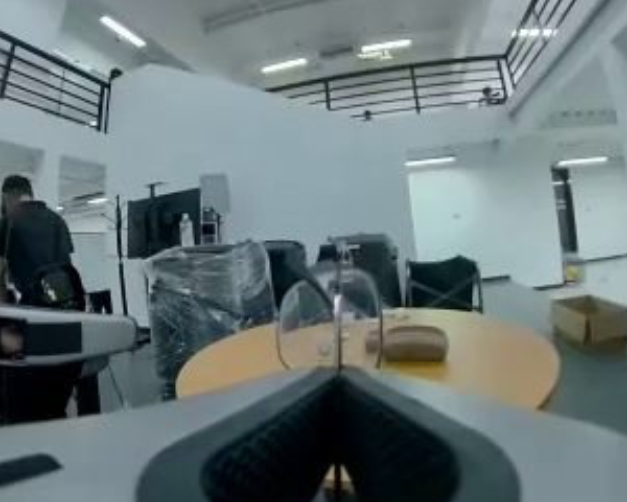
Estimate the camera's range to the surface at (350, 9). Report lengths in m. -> approx. 5.4 m
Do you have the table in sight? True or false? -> true
